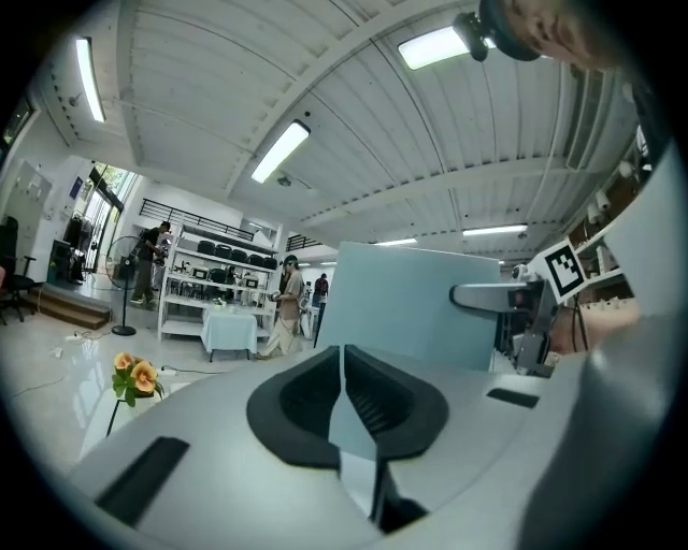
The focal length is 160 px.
> Tell me how far into the scene the point at 219,281 sits, measured from the camera. A rough figure will do.
2.4m
> Report the depth value at the point at 303,216. A rough figure will do.
3.8m
> 0.4m: is the point at 449,266 farther than that from the camera?
no
